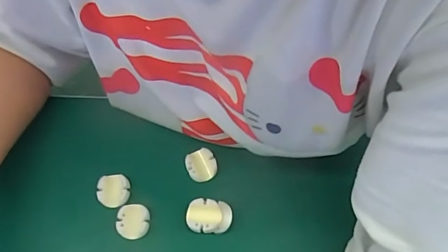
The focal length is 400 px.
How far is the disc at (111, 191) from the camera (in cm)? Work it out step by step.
Edge pixels: (96, 192), (130, 192)
True size ≈ 2.8 cm
Size in pixels = 130 − 96 = 34 px
Depth = focal length × true size ÷ size in pixels = 400 × 2.8 ÷ 34 = 32.9 cm
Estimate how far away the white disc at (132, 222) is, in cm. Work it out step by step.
Edge pixels: (132, 204), (132, 240)
True size ≈ 2.9 cm
Size in pixels = 240 − 204 = 36 px
Depth = focal length × true size ÷ size in pixels = 400 × 2.9 ÷ 36 = 32.2 cm
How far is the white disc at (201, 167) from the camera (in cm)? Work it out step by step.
Edge pixels: (195, 151), (209, 180)
True size ≈ 2.8 cm
Size in pixels = √((209 − 195)² + (180 − 151)²) = 32 px
Depth = focal length × true size ÷ size in pixels = 400 × 2.8 ÷ 32 = 35.0 cm
